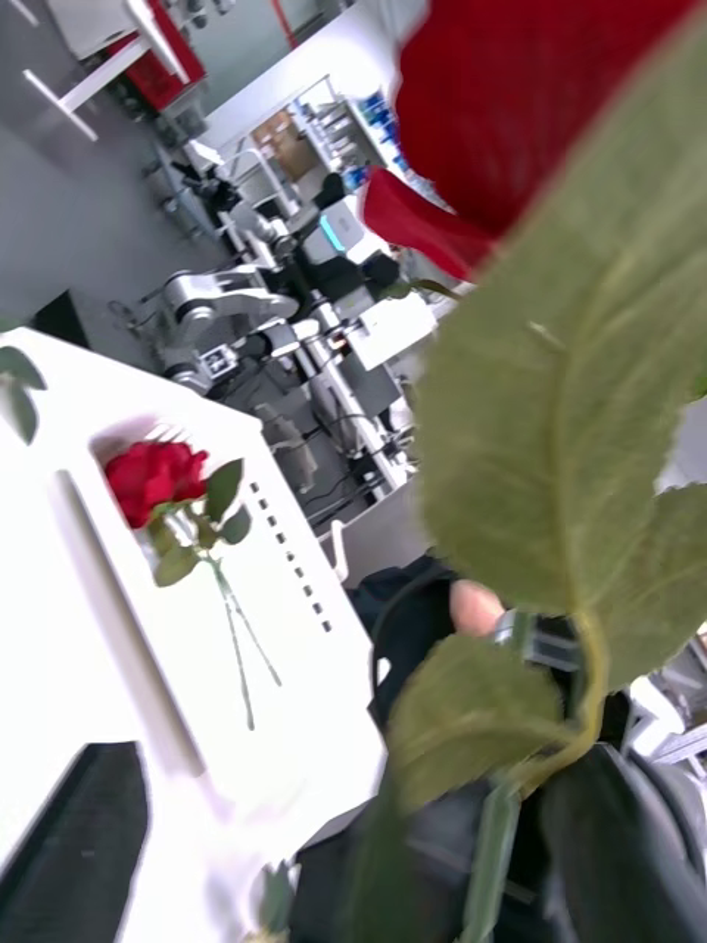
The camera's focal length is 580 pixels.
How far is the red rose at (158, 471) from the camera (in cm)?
58.0
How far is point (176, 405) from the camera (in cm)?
58.8
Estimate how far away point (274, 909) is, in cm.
46.8
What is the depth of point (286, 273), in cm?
212.5
